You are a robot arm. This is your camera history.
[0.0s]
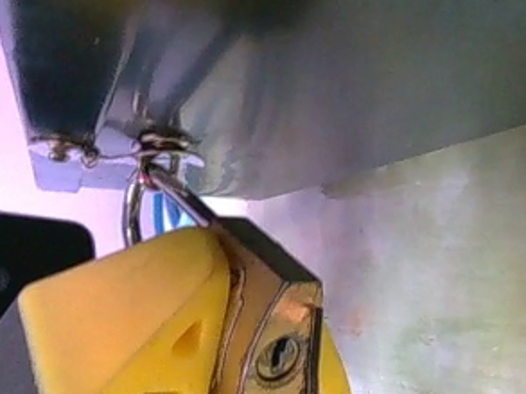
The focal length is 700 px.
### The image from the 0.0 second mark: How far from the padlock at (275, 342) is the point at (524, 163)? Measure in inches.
2.7

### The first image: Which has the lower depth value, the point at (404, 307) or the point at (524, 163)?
point at (524, 163)

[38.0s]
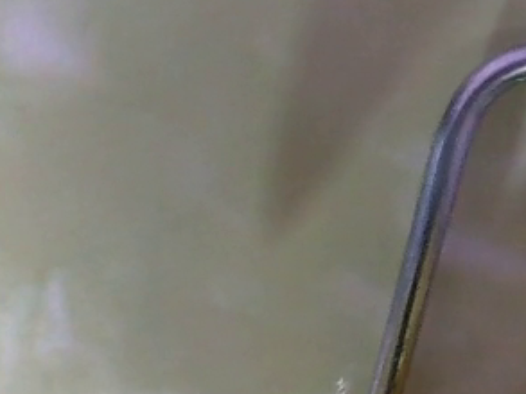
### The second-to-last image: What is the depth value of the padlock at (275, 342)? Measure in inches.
4.4

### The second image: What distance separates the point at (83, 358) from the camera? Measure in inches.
4.2

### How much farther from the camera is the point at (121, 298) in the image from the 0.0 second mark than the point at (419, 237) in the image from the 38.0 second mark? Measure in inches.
1.2

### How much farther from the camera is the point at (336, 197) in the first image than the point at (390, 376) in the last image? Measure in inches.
6.0

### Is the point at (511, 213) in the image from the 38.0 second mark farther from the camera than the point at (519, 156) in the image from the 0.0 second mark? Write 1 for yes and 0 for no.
0

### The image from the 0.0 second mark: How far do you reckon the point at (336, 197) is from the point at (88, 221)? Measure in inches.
20.5

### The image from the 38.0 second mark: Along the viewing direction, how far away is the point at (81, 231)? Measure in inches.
4.0

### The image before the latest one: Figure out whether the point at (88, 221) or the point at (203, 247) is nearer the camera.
point at (203, 247)

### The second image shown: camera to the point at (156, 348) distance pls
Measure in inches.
4.1

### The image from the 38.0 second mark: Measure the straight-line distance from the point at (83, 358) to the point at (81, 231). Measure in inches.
0.8

